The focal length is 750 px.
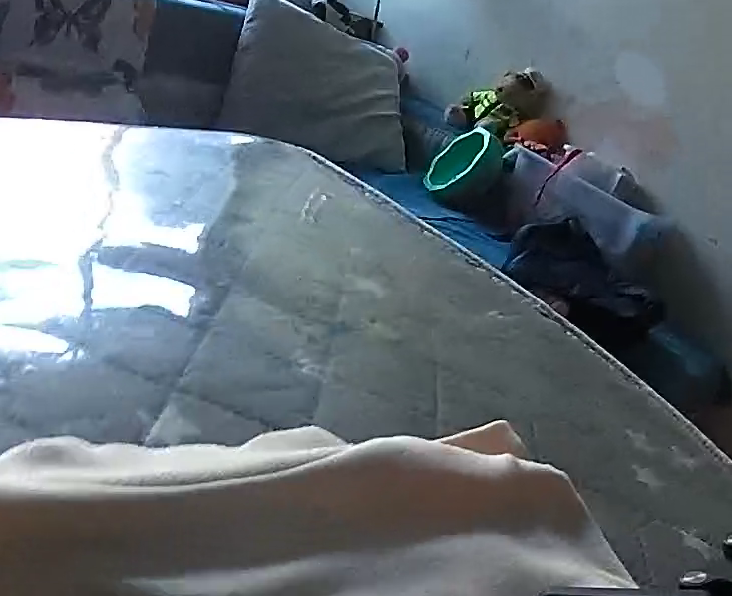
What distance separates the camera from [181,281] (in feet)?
1.178

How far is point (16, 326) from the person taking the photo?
0.889 ft

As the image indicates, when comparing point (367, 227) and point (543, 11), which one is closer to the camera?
point (367, 227)

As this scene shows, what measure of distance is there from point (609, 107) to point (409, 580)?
2.167 meters

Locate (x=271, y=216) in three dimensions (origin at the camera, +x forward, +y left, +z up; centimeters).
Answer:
(49.7, 6.2, 5.6)

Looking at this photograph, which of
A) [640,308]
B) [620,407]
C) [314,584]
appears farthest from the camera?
[640,308]

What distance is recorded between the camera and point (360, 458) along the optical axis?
221mm

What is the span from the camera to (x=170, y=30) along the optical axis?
1.924 metres

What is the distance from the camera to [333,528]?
7.91 inches

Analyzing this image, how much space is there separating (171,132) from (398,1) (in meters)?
2.322

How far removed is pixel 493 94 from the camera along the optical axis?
231.0 centimetres

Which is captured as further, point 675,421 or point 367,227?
point 367,227

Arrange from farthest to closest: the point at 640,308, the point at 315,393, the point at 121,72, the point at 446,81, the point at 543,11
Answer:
the point at 446,81, the point at 543,11, the point at 121,72, the point at 640,308, the point at 315,393

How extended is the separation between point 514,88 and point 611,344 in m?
1.049

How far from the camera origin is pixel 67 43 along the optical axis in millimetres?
1678

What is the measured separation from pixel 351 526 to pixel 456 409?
5.75 inches

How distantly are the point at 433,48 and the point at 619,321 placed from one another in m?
1.448

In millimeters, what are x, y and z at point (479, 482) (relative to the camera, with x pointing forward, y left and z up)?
(238, -38, -59)

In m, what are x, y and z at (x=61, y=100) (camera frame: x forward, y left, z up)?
(1.686, 0.724, 0.516)

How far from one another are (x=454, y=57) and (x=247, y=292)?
2348 millimetres

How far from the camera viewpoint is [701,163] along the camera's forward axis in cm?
191.5

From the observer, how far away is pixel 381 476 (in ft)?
0.723

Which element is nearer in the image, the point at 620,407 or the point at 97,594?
the point at 97,594
